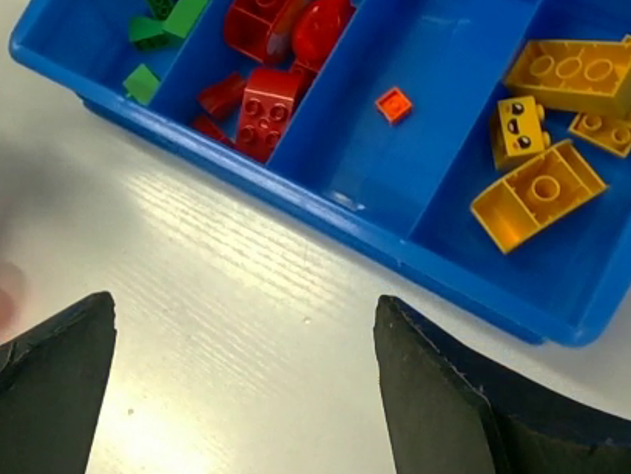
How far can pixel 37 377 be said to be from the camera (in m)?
0.098

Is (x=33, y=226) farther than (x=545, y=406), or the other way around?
(x=33, y=226)

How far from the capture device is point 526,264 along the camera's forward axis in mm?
348

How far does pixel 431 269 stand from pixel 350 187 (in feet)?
0.361

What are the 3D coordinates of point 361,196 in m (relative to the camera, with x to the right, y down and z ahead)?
(0.027, -0.024, 0.371)

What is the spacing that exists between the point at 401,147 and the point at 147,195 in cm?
16.8

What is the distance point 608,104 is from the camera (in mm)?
316

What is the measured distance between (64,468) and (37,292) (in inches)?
12.51

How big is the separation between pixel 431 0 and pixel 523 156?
0.416 ft

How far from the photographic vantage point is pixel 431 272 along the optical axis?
0.910ft

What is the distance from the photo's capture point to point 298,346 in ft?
1.192

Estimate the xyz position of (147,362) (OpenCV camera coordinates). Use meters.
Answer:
(-0.106, 0.079, 0.375)

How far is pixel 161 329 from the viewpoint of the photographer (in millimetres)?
378

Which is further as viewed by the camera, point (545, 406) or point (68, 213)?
point (68, 213)

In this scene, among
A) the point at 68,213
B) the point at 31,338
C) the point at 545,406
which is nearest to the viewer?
the point at 545,406

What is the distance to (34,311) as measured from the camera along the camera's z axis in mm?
394

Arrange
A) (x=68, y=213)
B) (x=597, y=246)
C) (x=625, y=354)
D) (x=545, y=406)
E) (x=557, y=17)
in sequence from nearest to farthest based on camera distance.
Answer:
(x=545, y=406) → (x=597, y=246) → (x=625, y=354) → (x=557, y=17) → (x=68, y=213)

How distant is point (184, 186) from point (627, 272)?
25.8 centimetres

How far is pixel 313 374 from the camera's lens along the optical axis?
1.177ft

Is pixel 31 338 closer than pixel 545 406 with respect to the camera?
No

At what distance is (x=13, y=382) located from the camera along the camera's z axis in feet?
0.293

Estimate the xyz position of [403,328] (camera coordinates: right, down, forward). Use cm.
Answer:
(1.7, 1.8, 12.0)

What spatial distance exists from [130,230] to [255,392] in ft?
0.442
